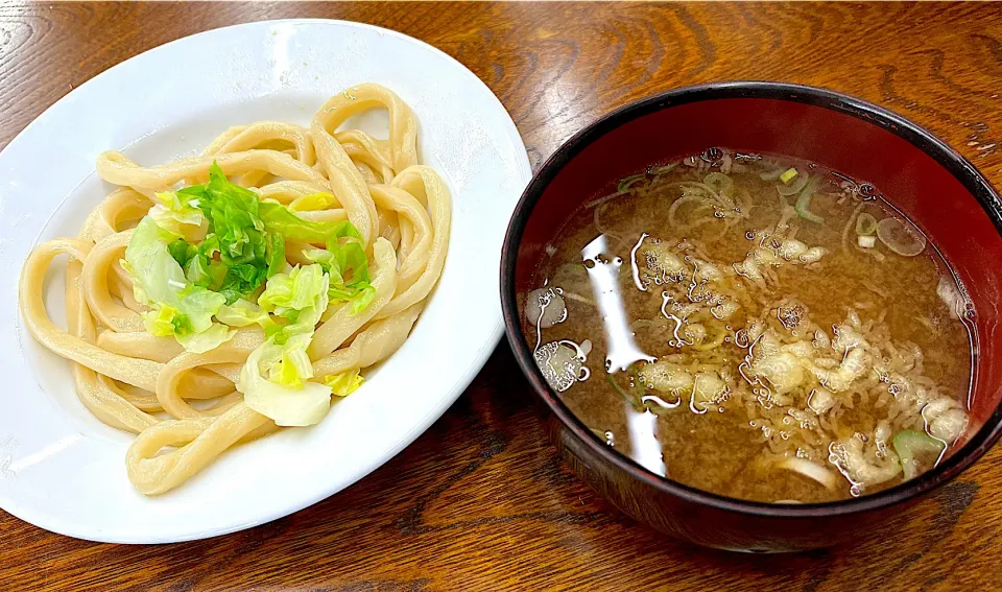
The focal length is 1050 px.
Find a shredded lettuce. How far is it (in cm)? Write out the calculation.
Position in the image: (243, 271)
Endpoints: (128, 244), (371, 301)
Size in the image = √((371 - 128)² + (301 - 244)²) = 250 px
Physical size ≈ 8.5 cm
Distance from the camera = focal length × physical size / size in the image = 1050 × 8.5 / 250 = 35.7 cm
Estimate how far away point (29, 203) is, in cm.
38.9
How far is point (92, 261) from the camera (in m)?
0.374
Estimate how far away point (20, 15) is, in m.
0.469
